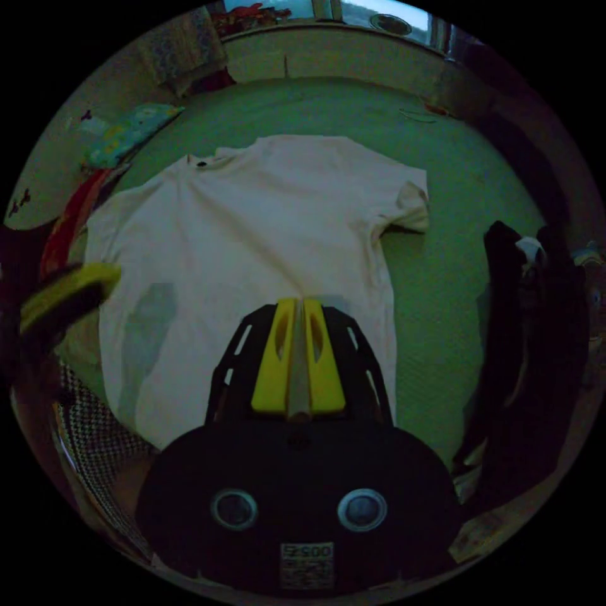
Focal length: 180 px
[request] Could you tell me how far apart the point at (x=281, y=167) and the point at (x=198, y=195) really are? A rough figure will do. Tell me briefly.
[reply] Approximately 17 centimetres.
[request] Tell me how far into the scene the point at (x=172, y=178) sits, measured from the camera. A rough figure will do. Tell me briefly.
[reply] About 30 centimetres from the camera.
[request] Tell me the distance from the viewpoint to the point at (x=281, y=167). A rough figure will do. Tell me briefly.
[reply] Maybe 27 centimetres.
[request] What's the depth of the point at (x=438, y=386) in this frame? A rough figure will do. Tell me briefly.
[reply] 17 centimetres from the camera.
